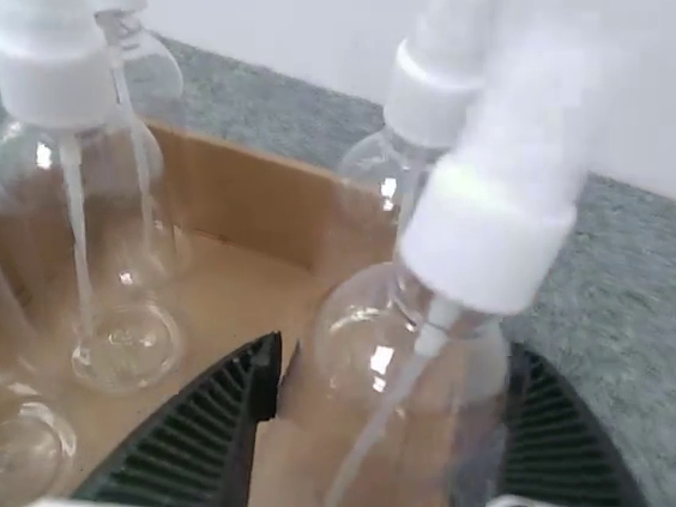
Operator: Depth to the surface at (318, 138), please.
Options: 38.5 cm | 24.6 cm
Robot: 38.5 cm
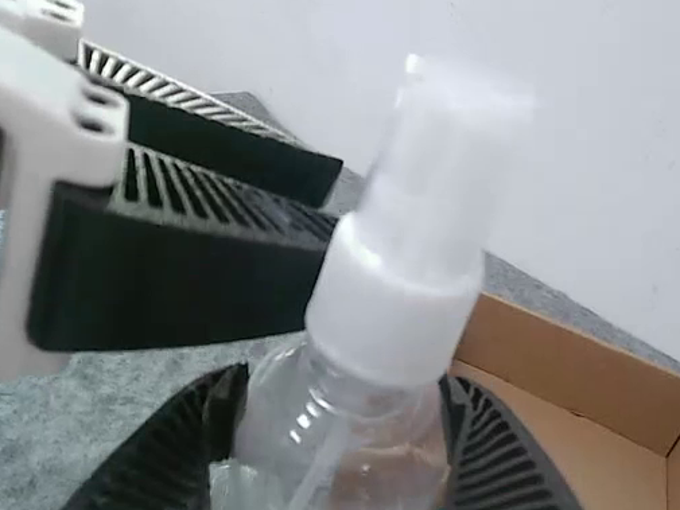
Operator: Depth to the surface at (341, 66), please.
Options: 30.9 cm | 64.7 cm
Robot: 64.7 cm
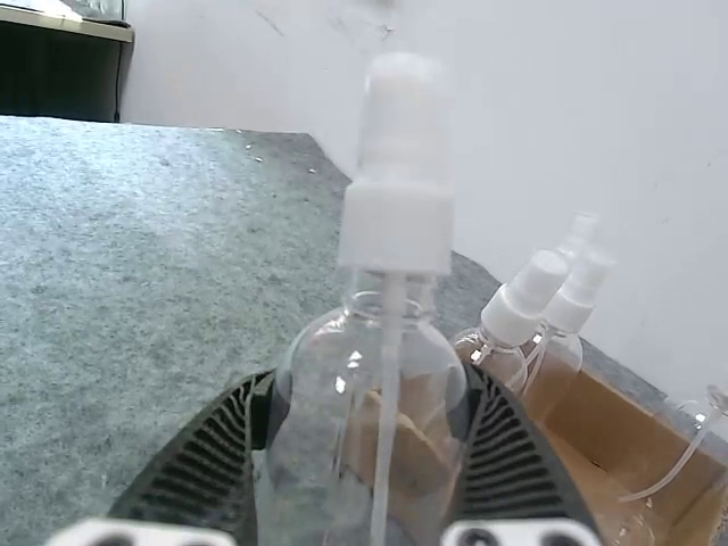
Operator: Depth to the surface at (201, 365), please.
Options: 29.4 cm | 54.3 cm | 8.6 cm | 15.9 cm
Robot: 29.4 cm
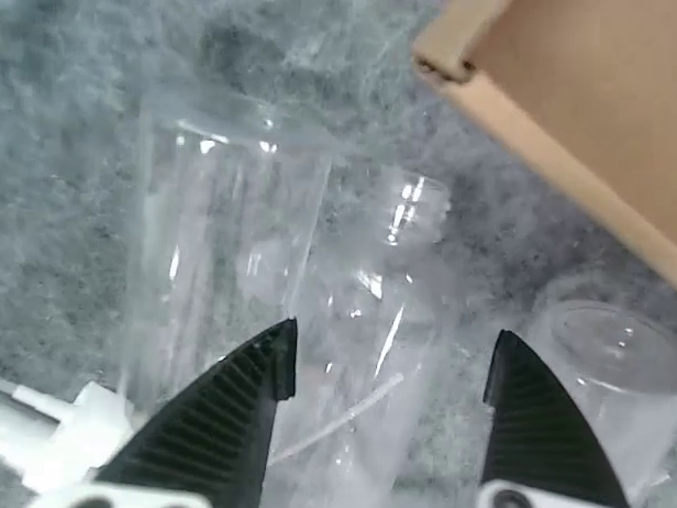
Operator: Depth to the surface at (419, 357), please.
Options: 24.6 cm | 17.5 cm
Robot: 17.5 cm
